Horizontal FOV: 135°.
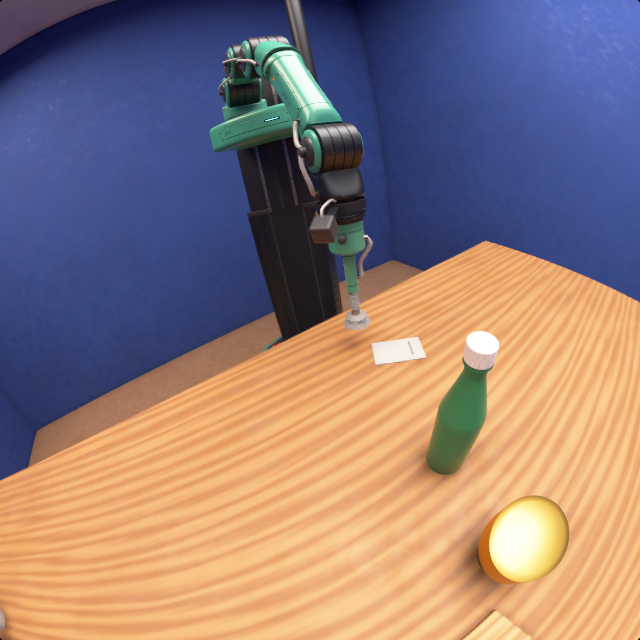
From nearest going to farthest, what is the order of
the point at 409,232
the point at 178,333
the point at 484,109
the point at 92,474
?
the point at 92,474, the point at 484,109, the point at 178,333, the point at 409,232

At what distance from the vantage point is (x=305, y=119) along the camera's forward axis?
279 millimetres

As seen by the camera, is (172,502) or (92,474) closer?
(172,502)

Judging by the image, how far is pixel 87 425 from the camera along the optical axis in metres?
1.305

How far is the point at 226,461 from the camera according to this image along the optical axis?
31.4cm

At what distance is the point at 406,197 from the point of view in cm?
205.9

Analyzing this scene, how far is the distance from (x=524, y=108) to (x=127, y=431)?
2112 millimetres

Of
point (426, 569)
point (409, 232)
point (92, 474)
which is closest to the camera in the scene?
point (426, 569)

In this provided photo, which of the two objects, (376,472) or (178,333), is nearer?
(376,472)

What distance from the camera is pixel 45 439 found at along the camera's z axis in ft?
3.858

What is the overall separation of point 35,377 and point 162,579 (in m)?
2.162

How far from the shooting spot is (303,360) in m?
0.464

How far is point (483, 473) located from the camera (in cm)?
23.8

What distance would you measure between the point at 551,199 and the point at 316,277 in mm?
1450

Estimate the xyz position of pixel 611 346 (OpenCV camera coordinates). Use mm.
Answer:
(569, 52, 308)

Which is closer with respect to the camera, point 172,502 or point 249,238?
point 172,502

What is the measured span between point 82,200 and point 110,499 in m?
1.668

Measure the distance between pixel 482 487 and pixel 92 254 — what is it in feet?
6.418

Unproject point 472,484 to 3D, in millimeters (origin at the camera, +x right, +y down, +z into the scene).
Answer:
(170, 184, 232)

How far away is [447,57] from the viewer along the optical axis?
1.039 meters

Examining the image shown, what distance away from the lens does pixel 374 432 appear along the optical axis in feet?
1.058

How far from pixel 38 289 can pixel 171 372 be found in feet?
3.708

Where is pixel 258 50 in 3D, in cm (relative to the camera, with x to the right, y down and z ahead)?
(-10.5, -46.1, 29.3)
